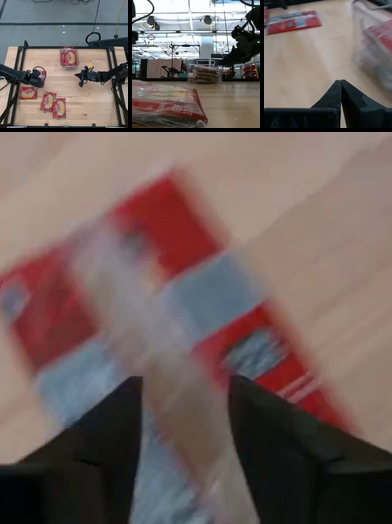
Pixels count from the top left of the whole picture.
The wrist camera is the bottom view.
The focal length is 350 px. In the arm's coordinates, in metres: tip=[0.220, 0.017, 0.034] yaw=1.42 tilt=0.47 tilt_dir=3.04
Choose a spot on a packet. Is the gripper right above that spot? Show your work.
Packet: pixel (160, 295)
Where the gripper would land: (178, 388)
Error right in the picture ≈ -0.007 m
Error up in the picture ≈ 0.040 m
Picture right, in the arm's axes = (cos(yaw), sin(yaw)) = (cos(1.42), sin(1.42)) = (0.150, 0.989)
Picture up, in the arm's axes = (-sin(yaw), cos(yaw)) = (-0.989, 0.150)
Move = error right × picture right + error up × picture up = -0.007 × (0.150, 0.989) + 0.040 × (-0.989, 0.150) = (-0.041, -0.001) m
Goal = tip + move = (0.220, 0.017) + (-0.041, -0.001) = (0.179, 0.016) m
Length of the move = √((-0.041)² + (-0.001)²) = 0.041 m
Lined up (within 0.02 m)? 0.041 ≥ 0.02, so no
